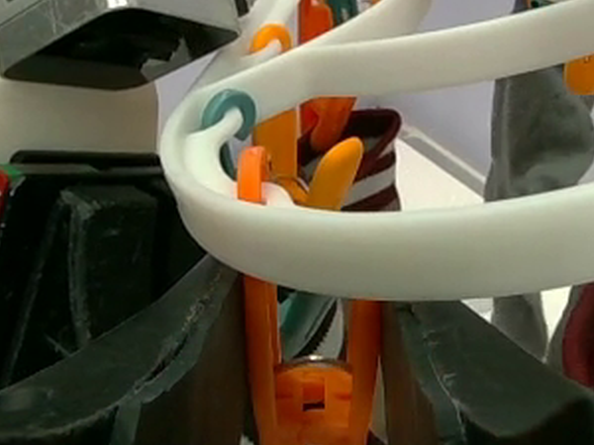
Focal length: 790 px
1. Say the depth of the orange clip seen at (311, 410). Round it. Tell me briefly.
The orange clip seen at (311, 410) is at a depth of 14 cm.
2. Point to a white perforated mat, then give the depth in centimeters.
I can't answer that: there isn't a white perforated mat in the photo.
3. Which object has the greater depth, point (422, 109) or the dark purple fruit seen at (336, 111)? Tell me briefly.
No dark purple fruit in view, so I can't say.
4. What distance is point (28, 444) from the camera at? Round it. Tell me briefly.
The estimated depth of point (28, 444) from the camera is 4 cm.
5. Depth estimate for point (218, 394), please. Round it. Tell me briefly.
Relative to the camera, point (218, 394) sits at a depth of 10 cm.
